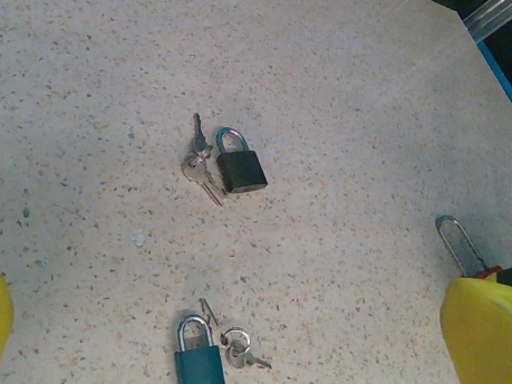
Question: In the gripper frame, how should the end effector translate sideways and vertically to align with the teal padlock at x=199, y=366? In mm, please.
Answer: 13 millimeters to the left and 134 millimeters down.

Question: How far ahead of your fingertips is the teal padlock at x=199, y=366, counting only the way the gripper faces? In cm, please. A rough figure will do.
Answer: Around 8 centimeters.

